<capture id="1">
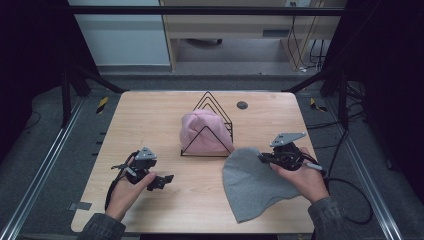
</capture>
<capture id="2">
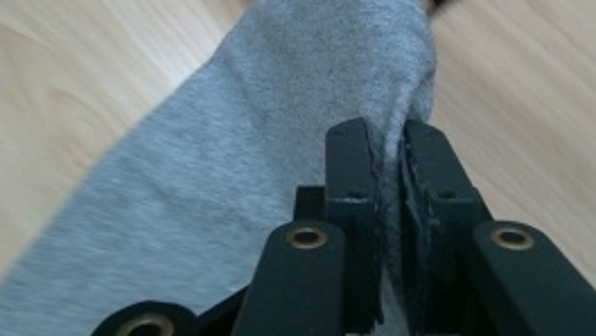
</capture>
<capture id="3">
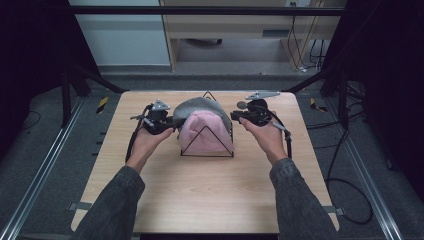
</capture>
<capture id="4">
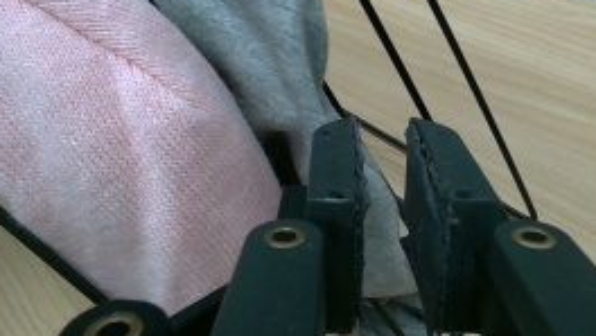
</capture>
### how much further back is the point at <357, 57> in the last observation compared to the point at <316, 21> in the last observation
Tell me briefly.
Just about 20.7 cm.

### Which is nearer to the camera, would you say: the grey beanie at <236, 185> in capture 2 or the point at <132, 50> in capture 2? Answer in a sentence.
The grey beanie at <236, 185> in capture 2 is nearer the lens.

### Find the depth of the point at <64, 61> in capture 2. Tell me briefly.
Somewhere near 25.7 cm.

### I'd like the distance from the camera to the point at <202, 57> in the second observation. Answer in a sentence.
I'd estimate 25.3 cm.

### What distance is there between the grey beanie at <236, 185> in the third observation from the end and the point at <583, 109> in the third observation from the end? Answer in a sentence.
The distance is about 17.0 cm.

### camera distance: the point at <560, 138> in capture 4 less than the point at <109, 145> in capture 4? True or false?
false

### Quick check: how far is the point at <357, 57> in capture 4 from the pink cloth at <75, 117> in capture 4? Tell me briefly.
roughly 26.3 cm

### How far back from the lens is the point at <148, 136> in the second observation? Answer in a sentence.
It's 22.8 cm away.

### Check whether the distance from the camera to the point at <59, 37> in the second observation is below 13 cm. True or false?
false

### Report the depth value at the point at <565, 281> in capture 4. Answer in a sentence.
That's 6.0 cm.

